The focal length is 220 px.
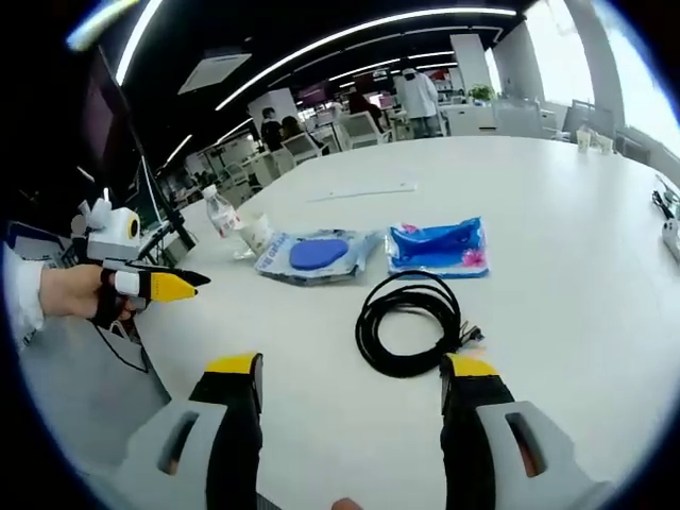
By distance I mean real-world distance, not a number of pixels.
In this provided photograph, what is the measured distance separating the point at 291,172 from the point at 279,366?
1.04m

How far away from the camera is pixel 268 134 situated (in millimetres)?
3136

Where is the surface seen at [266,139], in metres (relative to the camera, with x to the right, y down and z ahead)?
(-1.421, -2.000, 3.222)

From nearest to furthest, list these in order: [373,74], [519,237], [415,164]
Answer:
[519,237]
[415,164]
[373,74]

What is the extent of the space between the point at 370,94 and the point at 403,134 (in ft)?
2.71

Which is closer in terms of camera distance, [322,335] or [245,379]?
[245,379]

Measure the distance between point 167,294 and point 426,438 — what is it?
0.29 m

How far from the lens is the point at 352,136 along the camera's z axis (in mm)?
2543

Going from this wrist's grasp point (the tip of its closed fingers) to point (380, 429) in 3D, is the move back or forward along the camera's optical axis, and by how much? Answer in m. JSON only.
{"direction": "forward", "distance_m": 0.019}

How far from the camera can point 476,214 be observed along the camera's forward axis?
1.109ft

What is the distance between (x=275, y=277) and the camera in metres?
0.37

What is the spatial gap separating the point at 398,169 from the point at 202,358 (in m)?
0.66

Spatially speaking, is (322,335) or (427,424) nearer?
(427,424)

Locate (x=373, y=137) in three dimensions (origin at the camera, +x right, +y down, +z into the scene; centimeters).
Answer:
(27.8, -143.3, 238.8)

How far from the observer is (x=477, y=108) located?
211.0 cm

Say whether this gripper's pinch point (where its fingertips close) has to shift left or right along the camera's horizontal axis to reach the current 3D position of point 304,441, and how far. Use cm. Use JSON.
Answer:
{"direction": "left", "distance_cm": 5.3}

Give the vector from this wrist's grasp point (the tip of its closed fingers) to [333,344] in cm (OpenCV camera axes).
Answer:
(-3.0, 4.0, 10.5)

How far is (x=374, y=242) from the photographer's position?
333mm

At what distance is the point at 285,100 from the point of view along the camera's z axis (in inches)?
188.40

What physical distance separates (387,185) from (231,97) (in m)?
5.62

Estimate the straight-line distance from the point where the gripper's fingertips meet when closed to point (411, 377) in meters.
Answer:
0.09

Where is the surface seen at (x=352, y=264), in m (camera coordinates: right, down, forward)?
(0.003, 0.009, 0.309)

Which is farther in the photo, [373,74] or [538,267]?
[373,74]

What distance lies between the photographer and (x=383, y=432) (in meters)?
0.14

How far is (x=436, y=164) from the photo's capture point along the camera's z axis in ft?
1.89

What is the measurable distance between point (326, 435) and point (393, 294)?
6.59 inches

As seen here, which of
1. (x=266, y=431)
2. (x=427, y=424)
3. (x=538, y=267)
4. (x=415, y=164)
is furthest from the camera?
(x=415, y=164)
